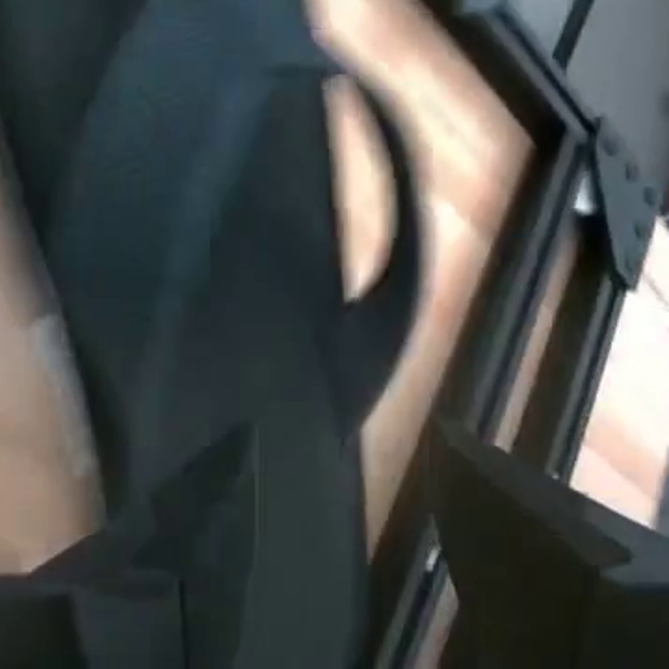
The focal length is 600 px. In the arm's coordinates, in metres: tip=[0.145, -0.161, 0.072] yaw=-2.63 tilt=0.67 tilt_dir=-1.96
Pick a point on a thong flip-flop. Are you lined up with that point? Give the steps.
Thong flip-flop: at (244, 279)
Spot straight below the gripper: (167, 406)
Gap right in the picture ≈ 0.027 m
Gap up in the picture ≈ 0.042 m
Picture right, in the arm's axes = (cos(yaw), sin(yaw)) = (cos(-2.63), sin(-2.63)) = (-0.872, -0.490)
Picture up, in the arm's axes = (-sin(yaw), cos(yaw)) = (0.490, -0.872)
Move = gap right * picture right + gap up * picture up = 0.027 * (-0.872, -0.490) + 0.042 * (0.490, -0.872) = (-0.003, -0.050) m
Goal = tip + move = (0.145, -0.161) + (-0.003, -0.050) = (0.142, -0.211) m
Length of the move = sqrt((-0.003)^2 + (-0.050)^2) = 0.050 m
Lined up (within 0.02 m)? 0.050 >= 0.02, so no
